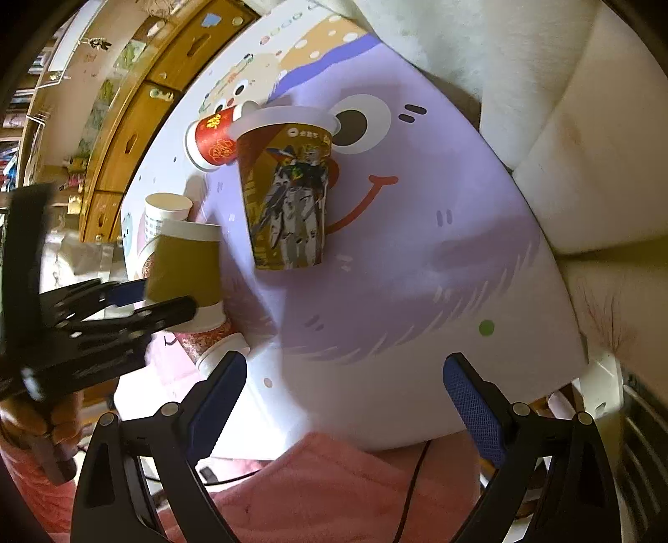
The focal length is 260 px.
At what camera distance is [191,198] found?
0.32 m

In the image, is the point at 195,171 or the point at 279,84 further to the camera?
the point at 195,171

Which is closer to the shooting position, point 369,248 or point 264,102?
point 369,248

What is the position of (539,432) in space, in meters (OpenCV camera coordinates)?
(0.061, 0.045, 0.053)

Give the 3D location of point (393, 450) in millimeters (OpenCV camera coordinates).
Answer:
(50, 161, 217)

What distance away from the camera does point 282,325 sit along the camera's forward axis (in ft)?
0.84

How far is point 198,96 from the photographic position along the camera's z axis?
315 millimetres

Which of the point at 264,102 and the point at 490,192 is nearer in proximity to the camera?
the point at 490,192

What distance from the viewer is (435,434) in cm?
19.8

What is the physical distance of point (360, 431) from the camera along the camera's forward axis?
22.9 cm

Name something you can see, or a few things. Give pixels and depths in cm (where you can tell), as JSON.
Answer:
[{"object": "tall robot-print cup", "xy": [288, 187], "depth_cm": 16.3}, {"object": "pale sofa", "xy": [585, 146]}]

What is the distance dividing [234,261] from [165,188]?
0.26m

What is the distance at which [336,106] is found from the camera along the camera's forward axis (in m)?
0.21

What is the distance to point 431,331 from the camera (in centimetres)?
19.4

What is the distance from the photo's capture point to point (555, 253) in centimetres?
14.6

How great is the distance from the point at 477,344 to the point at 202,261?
240 mm

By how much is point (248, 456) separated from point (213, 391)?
34.0cm

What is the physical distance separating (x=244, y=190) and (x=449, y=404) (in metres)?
0.24
